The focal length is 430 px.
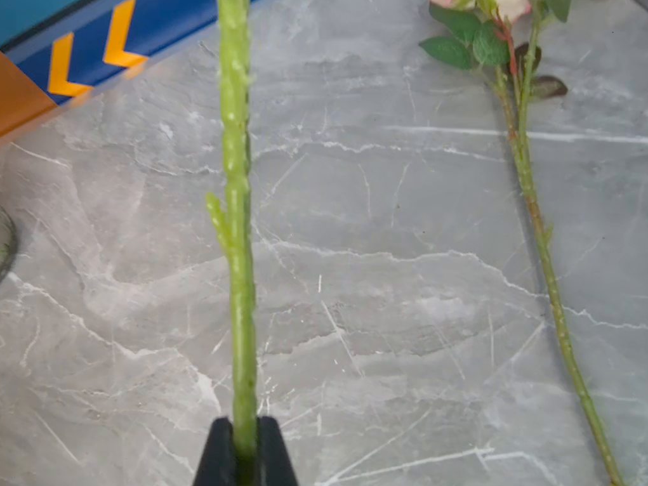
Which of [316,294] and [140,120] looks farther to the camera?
[140,120]

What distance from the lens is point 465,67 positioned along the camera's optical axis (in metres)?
0.33

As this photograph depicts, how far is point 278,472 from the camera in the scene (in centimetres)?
7.9

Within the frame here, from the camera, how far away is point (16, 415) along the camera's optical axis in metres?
0.32

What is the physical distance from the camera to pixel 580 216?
0.29 meters

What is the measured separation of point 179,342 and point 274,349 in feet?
0.25

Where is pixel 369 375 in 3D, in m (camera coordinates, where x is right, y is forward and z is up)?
(0.024, 0.285, -0.075)

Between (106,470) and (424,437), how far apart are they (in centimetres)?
21.5

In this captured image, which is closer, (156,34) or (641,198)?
(641,198)

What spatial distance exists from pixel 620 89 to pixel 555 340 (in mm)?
168

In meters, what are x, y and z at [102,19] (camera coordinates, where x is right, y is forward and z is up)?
(-0.248, 0.422, 0.234)

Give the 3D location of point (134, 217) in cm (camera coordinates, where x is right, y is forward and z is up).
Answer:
(-17.6, 36.9, 2.2)

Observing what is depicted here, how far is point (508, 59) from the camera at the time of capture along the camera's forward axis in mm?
327

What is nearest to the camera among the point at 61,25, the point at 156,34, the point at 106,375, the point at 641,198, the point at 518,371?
the point at 518,371

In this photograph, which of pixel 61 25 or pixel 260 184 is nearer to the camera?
pixel 260 184

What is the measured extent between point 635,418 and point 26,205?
50.6 cm

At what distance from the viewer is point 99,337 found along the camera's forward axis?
33.3 centimetres

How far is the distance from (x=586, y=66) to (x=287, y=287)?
0.26m

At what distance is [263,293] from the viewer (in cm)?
31.7

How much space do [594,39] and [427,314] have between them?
22.4cm

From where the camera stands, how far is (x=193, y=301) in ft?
1.07

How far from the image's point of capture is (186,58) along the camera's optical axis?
0.43 m

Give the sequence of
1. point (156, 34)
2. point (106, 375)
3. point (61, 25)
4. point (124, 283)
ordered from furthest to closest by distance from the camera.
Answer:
1. point (156, 34)
2. point (61, 25)
3. point (124, 283)
4. point (106, 375)
